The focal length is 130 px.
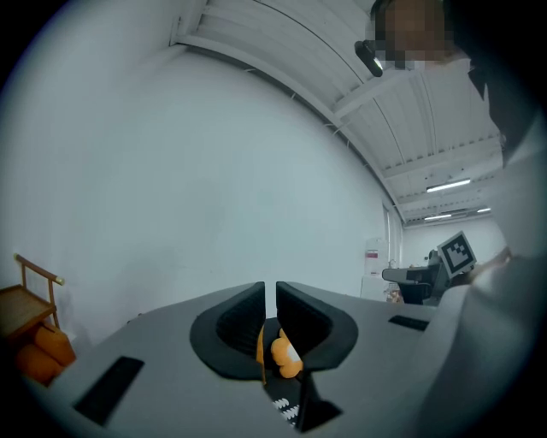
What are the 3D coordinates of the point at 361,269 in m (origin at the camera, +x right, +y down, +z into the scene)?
(1.082, 0.589, 1.317)

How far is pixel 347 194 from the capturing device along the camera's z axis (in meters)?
1.339

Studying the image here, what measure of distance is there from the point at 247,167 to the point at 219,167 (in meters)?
0.167

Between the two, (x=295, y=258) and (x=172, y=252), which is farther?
(x=295, y=258)

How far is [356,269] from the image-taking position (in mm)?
1252

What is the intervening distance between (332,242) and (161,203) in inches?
47.85

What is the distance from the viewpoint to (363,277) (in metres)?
1.273

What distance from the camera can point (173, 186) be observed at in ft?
1.672

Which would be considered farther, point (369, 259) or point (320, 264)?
point (369, 259)

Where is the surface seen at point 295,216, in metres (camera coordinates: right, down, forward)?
(0.164, -0.022, 0.864)

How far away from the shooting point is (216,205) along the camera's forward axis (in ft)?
1.996

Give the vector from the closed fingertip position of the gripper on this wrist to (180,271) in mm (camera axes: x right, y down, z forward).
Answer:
(-403, 172, 368)

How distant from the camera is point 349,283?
1149 millimetres

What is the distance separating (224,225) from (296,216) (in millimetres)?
478

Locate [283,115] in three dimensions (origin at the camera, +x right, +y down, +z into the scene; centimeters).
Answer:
(11.2, -94.4, 98.2)

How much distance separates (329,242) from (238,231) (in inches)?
30.54

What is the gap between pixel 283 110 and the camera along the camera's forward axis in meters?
1.000

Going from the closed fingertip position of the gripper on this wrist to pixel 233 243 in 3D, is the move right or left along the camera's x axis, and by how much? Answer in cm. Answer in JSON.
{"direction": "left", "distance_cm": 19.4}

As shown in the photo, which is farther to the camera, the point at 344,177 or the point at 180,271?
the point at 344,177

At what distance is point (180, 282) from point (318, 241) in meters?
0.910

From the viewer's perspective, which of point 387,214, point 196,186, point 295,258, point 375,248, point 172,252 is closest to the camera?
point 172,252

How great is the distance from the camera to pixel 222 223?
0.613 m

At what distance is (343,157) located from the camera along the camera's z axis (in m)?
1.458

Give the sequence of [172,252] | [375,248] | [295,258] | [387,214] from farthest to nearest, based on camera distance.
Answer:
[387,214], [375,248], [295,258], [172,252]

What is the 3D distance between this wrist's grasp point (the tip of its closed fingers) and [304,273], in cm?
82.9

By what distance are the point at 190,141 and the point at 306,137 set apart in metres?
1.010

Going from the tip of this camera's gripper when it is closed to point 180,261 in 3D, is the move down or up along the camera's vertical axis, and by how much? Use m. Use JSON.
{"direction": "down", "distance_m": 0.128}
